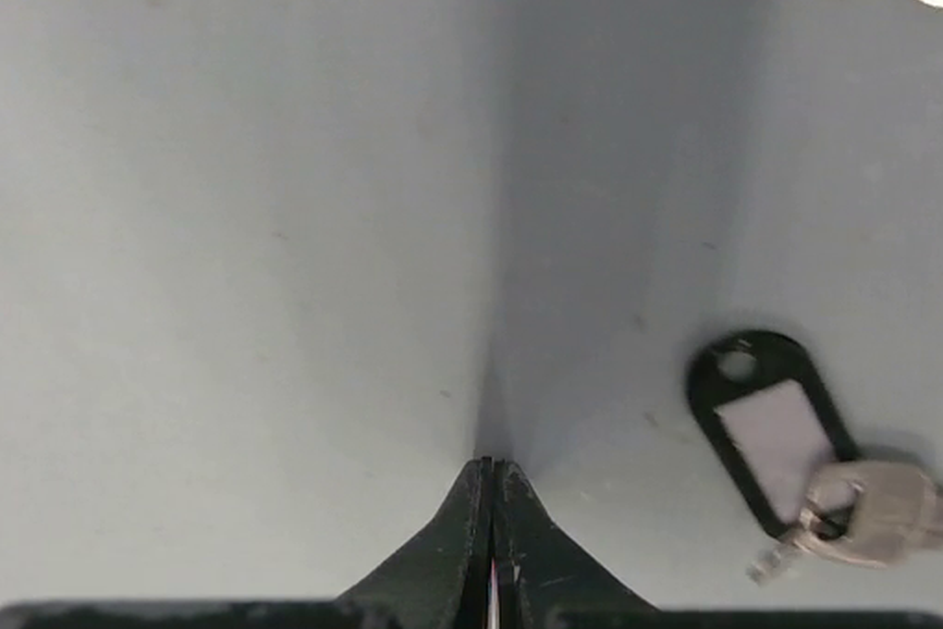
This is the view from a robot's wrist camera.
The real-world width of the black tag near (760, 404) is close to 0.8 in.
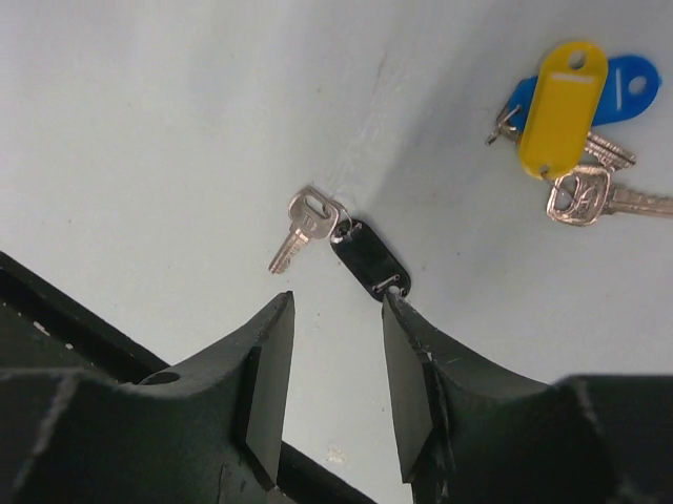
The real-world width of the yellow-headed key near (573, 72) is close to 0.8 in.
